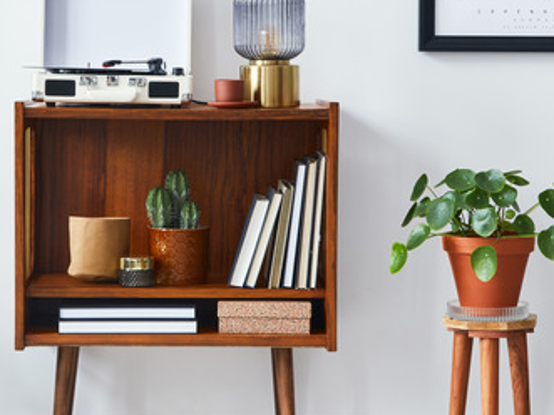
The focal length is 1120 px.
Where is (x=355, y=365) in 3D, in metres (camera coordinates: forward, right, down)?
(2.87, 0.19, 0.40)

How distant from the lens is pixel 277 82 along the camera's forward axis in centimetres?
249

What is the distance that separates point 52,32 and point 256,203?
674mm

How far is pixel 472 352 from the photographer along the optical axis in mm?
2744

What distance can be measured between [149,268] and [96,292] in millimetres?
132

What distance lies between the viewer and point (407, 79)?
2825mm

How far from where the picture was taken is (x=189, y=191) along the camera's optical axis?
2708mm

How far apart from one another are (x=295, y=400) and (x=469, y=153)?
29.7 inches

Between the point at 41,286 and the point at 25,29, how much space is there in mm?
679

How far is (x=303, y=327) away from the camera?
2.52 m

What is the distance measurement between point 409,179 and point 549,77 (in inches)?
17.0

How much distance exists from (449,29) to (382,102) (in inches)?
9.6

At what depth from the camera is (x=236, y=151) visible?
9.06ft

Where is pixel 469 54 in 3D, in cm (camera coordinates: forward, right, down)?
(284, 48, -38)

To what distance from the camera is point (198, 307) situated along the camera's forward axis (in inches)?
104

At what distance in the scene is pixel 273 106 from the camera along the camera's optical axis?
249 centimetres

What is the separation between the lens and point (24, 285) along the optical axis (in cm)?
241

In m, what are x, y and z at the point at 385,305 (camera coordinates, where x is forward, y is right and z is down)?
(2.86, 0.27, 0.24)
